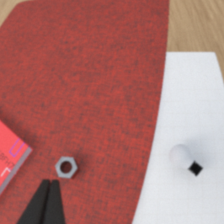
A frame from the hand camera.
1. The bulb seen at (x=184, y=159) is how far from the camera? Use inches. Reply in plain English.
The camera sees the bulb seen at (x=184, y=159) at a depth of 8.2 inches.
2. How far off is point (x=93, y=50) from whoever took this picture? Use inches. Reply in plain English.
The distance from the camera to point (x=93, y=50) is 12.9 inches.
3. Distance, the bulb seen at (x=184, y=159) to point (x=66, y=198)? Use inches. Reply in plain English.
The 3D distance between the bulb seen at (x=184, y=159) and point (x=66, y=198) comes to 5.9 inches.
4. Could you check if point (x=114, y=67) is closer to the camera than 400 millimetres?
Yep
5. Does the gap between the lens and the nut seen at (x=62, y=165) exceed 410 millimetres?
Nope
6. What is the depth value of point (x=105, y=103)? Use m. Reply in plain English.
Seen from the camera, point (x=105, y=103) lies at a depth of 0.281 metres.
